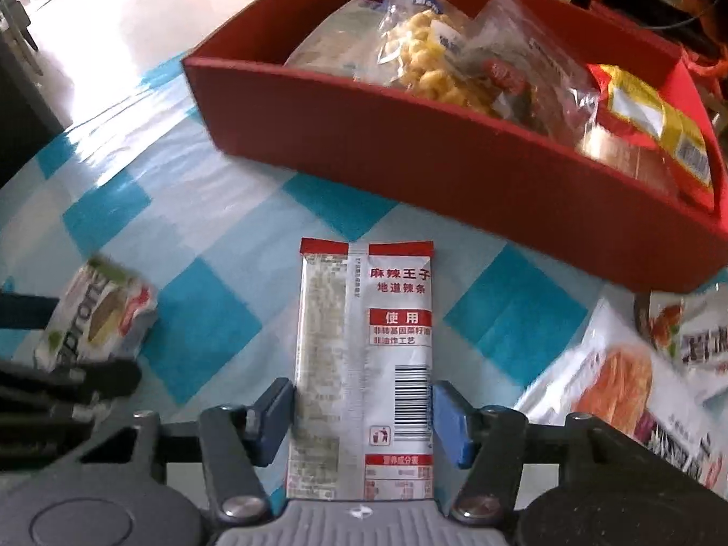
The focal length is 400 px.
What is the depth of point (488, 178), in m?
0.16
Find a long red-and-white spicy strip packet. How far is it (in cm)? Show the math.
Position in the image: (364, 352)
Edges: (295, 368), (430, 373)
Apparent size = √((430 - 295)² + (373 - 368)²) = 135 px
True size ≈ 5.0 cm
Depth = focal length · true size / apparent size = 400 · 5.0 / 135 = 14.8 cm
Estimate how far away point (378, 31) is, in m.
0.20
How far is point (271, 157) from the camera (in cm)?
20.8
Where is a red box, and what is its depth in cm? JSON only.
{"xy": [411, 148], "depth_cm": 16.4}
